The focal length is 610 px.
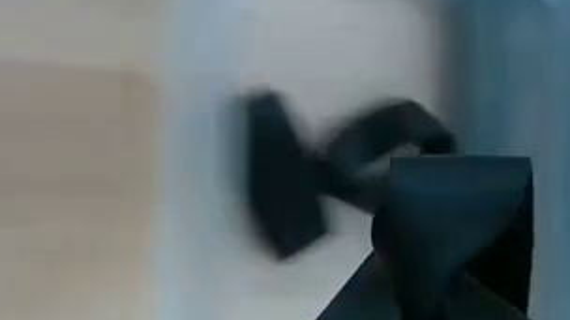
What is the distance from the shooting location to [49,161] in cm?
17.6

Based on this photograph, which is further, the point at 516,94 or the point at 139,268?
the point at 516,94

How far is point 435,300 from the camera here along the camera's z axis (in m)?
0.083

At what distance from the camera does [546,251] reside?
207mm

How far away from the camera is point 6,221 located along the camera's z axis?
6.74 inches

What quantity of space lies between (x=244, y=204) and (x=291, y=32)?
6.0 cm

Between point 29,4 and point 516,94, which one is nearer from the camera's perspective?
point 29,4

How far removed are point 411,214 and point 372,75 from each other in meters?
0.136

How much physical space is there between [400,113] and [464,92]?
3.2 centimetres

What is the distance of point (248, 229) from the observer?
0.201 meters

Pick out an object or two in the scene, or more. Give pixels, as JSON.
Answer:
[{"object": "clear basket", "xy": [379, 51]}, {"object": "black rubber band", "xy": [460, 208]}]

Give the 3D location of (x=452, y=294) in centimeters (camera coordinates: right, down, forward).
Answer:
(2.3, 1.9, 8.2)

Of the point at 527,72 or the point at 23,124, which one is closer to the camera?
the point at 23,124

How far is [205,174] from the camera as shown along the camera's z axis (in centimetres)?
19.4

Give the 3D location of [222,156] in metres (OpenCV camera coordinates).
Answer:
(-0.019, -0.001, 0.193)

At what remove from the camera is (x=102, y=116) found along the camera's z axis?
0.182 metres

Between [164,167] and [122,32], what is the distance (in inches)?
1.61

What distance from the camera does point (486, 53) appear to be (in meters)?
0.225
